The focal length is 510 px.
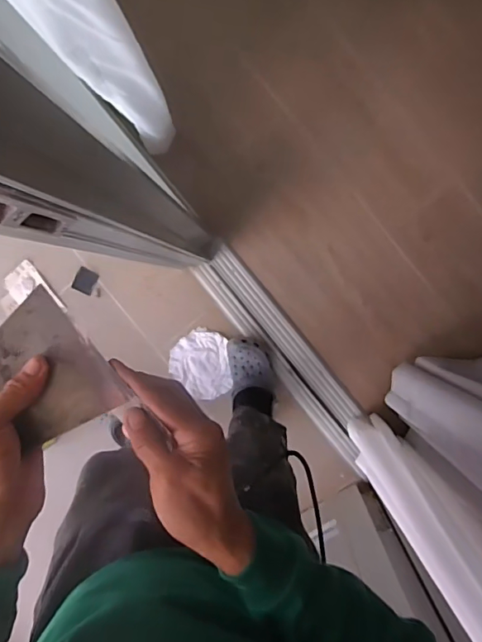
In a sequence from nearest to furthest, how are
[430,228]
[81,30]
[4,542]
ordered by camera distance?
[4,542]
[81,30]
[430,228]

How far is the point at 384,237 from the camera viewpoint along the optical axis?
1.275 m

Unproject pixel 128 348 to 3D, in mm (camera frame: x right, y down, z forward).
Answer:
(-308, 75, 1365)

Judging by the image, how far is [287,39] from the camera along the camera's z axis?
4.320ft

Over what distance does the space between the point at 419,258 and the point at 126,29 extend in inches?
33.34

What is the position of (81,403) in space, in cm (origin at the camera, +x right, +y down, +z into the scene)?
(-11.9, 6.2, 36.9)

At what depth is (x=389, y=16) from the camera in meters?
1.296

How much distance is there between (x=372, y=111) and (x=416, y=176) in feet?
0.643

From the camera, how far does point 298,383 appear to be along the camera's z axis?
132.3 cm

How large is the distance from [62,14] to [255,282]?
766 mm

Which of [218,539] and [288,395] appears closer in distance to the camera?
[218,539]

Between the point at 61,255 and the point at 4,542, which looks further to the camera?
the point at 61,255

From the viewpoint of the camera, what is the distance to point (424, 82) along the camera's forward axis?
4.285 feet

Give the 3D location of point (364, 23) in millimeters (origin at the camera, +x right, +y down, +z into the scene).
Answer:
(300, -733, 1304)

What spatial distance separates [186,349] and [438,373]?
0.620 metres

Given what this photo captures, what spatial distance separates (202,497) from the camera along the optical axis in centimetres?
33.8

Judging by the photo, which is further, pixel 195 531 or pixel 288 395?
pixel 288 395

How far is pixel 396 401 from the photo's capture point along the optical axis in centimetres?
118.7

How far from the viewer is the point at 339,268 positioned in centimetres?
128.0

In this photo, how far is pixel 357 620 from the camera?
0.359 m

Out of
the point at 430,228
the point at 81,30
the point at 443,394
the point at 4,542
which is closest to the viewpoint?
the point at 4,542

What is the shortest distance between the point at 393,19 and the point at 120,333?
1043 mm

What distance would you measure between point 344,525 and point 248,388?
398 mm
